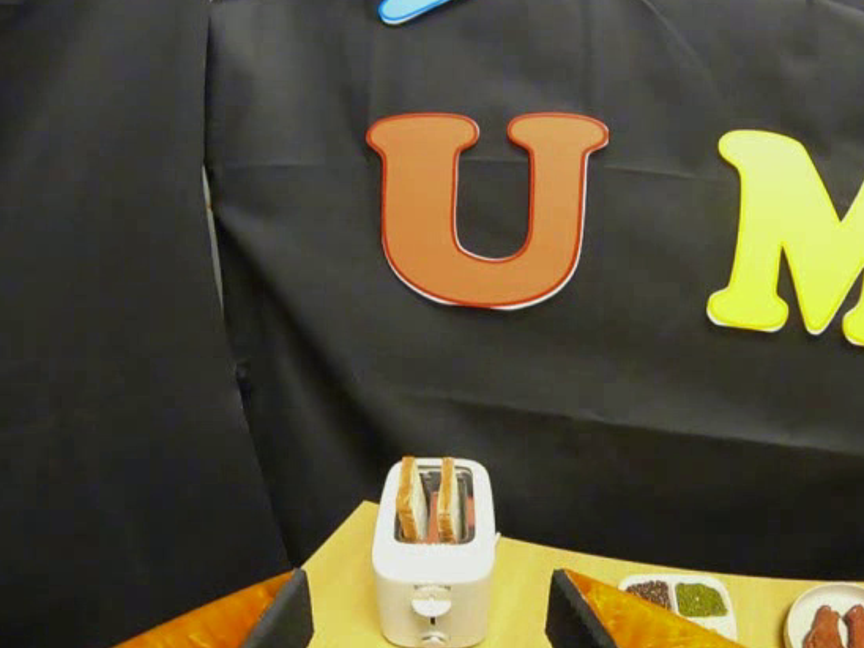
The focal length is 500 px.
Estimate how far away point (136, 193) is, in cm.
54.6
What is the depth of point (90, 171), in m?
0.480
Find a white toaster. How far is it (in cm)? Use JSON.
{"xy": [434, 577], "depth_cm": 39.8}
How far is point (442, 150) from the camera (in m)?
0.583
